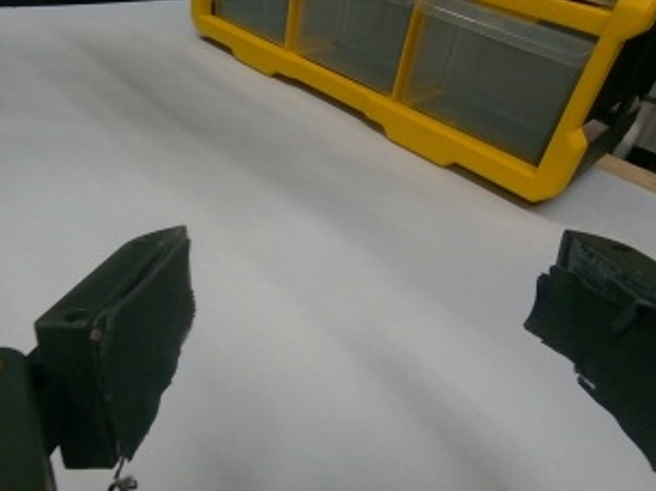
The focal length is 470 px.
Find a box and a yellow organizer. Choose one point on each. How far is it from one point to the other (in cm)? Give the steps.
Box: at (498, 64), depth: about 29.5 cm
Yellow organizer: at (468, 57), depth: about 30.8 cm
Difference in the image plane: about 1.8 cm
Depth difference = 30.8 - 29.5 = 1.3 cm
Total distance = sqrt(difference in the image plane^2 + depth difference^2) = sqrt(1.8^2 + 1.3^2) = 2.2 cm
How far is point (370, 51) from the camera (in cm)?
36.3
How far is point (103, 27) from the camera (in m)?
0.479
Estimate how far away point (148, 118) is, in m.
0.336
